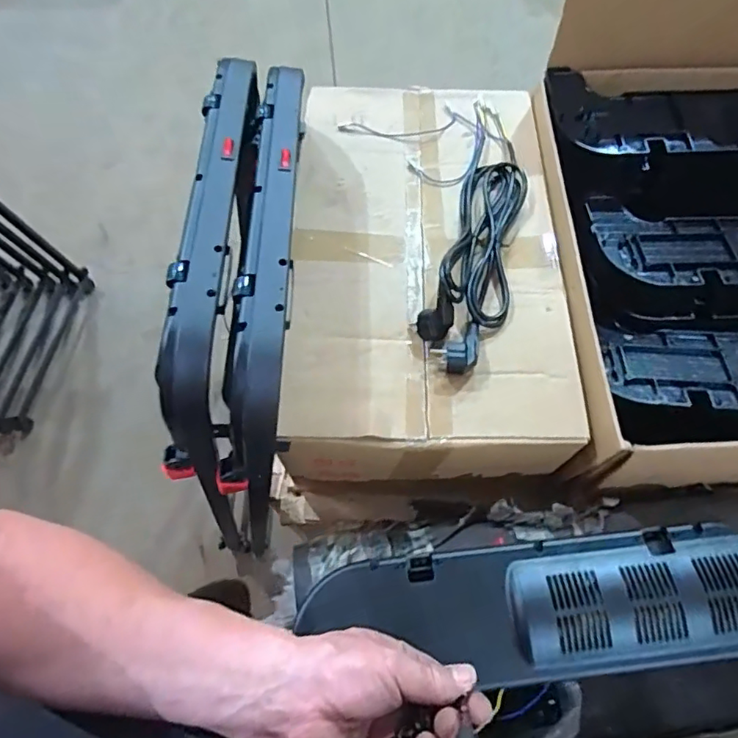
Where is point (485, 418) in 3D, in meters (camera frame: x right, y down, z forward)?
(0.128, 0.050, 0.596)

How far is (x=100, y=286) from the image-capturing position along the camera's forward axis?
1.75 m

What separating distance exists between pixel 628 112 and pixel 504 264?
0.31m

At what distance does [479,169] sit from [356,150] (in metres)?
0.17

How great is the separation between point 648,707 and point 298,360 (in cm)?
61.9

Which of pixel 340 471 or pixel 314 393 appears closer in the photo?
pixel 314 393

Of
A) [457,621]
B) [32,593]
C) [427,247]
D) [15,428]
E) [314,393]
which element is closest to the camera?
[32,593]

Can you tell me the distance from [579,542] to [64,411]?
58.08 inches

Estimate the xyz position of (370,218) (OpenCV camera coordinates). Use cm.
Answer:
(0.2, -20.1, 69.1)

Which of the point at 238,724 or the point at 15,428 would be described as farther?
the point at 15,428

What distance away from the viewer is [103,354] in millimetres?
1787

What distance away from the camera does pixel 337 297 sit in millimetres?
644

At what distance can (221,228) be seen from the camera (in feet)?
1.76

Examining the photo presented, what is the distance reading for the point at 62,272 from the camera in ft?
5.50

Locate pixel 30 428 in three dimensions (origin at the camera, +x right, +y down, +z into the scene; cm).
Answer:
(-93.4, 15.2, 157.0)

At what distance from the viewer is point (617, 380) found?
2.080 ft

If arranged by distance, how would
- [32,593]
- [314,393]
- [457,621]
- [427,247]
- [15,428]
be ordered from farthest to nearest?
[15,428] → [427,247] → [314,393] → [457,621] → [32,593]

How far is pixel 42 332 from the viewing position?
1737 millimetres

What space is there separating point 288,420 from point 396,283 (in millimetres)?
212

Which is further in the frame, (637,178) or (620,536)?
(637,178)

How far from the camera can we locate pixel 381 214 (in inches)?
27.33

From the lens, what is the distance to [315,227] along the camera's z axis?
2.213 feet

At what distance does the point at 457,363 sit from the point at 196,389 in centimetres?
26.9
